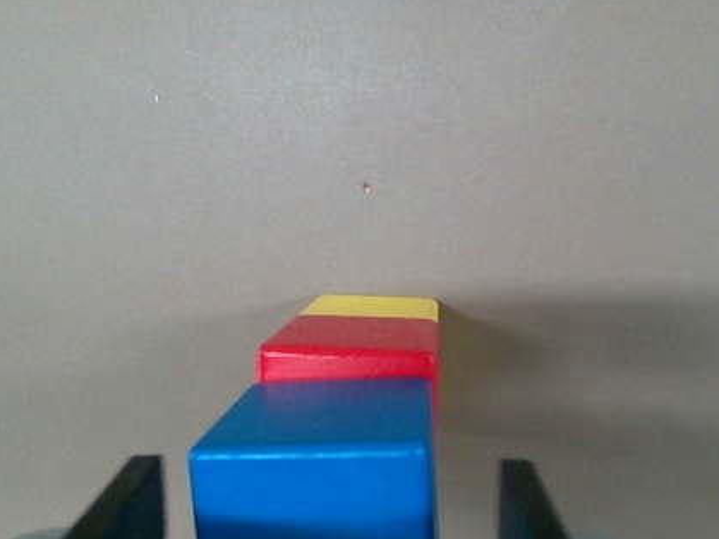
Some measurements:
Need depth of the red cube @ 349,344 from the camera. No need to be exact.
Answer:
The depth is 19 centimetres.
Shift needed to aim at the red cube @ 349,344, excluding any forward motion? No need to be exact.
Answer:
You'd go 0 centimetres right and 3 centimetres up.
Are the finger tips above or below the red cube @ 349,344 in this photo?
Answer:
In the photo, the finger tips are below the red cube @ 349,344.
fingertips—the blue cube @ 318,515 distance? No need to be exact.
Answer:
The fingertips are 3 centimetres from the blue cube @ 318,515.
